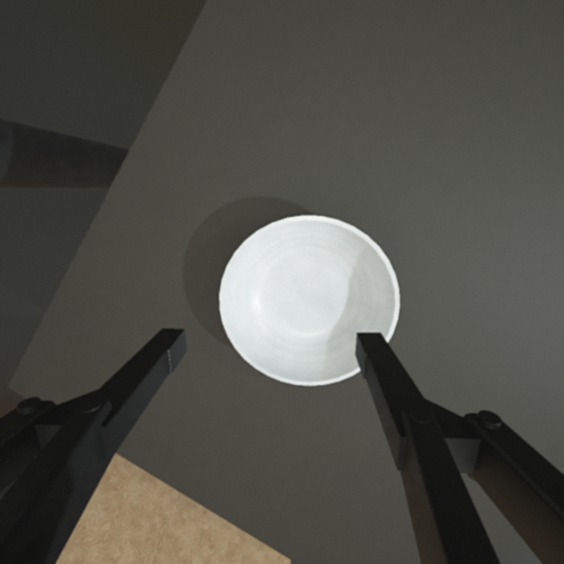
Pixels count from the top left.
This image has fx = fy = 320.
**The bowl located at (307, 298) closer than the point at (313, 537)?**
Yes

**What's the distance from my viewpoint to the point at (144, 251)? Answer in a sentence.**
The camera is 272 mm from the point at (144, 251).

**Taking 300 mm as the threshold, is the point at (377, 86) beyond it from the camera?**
No

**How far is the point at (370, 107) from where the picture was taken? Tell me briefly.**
Maybe 230 mm.

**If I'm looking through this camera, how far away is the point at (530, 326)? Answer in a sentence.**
It's about 263 mm away.

